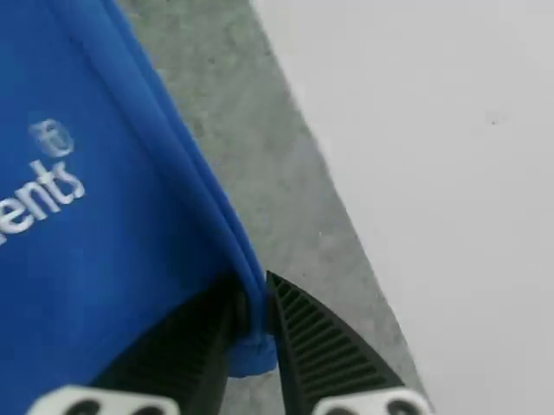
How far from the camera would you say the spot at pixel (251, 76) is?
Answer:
267mm
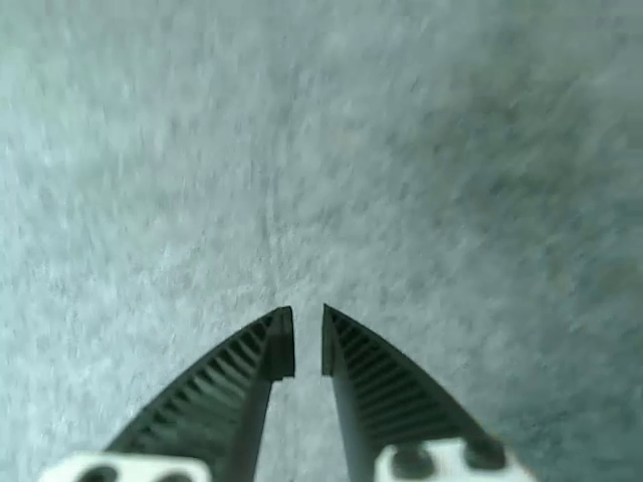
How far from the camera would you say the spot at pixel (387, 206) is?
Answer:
264mm
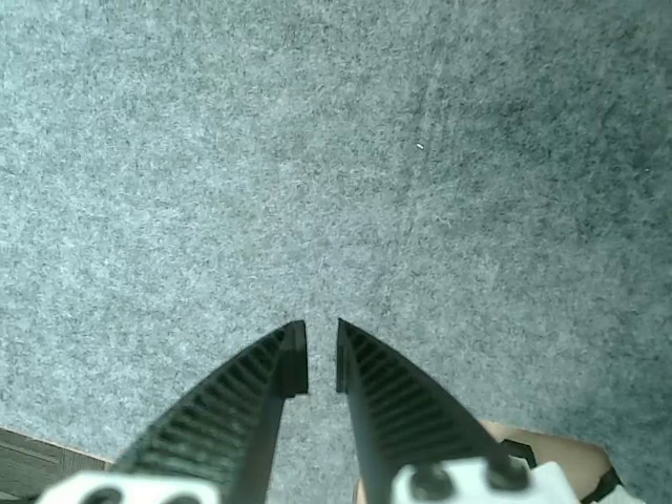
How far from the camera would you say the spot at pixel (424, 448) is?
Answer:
86mm
